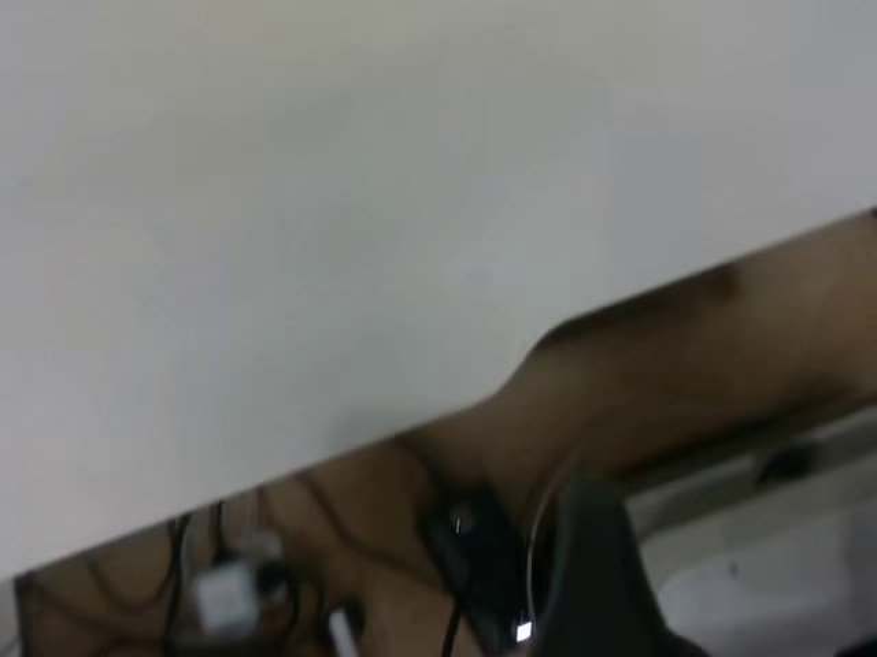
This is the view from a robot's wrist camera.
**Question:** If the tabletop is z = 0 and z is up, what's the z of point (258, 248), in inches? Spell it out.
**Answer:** zero inches

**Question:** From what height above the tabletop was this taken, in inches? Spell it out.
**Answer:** eighteen inches

